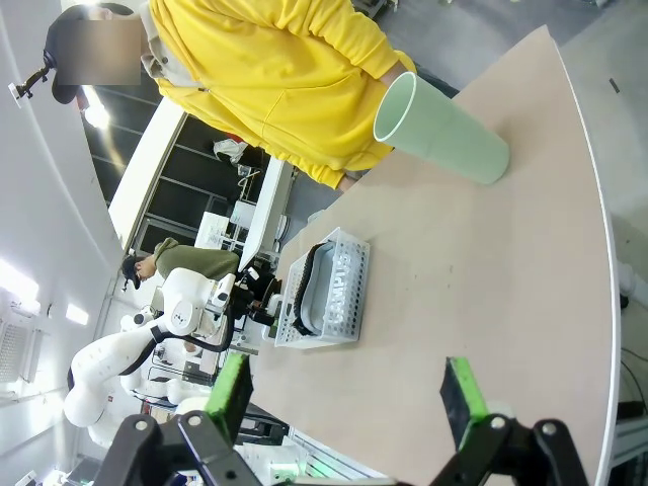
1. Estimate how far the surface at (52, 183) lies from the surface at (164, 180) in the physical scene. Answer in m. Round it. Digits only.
4.3
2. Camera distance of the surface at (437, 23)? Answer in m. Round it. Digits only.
2.5
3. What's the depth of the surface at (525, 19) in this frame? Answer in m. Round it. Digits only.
1.5
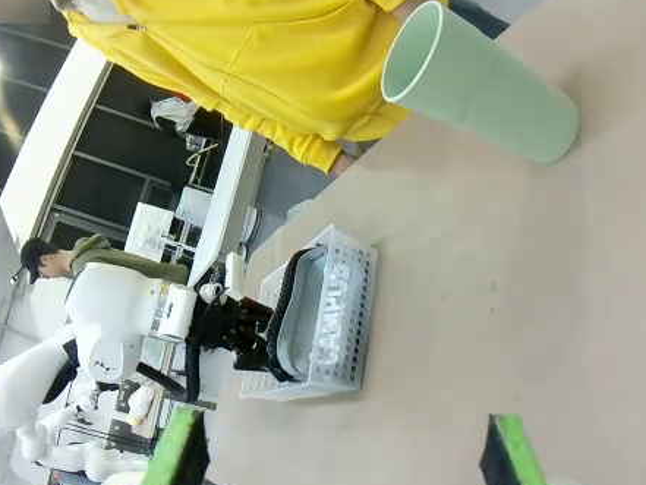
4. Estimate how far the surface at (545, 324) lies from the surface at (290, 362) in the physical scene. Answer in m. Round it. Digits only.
0.3
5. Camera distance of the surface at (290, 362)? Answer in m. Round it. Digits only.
0.6
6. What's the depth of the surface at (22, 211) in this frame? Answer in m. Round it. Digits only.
5.9
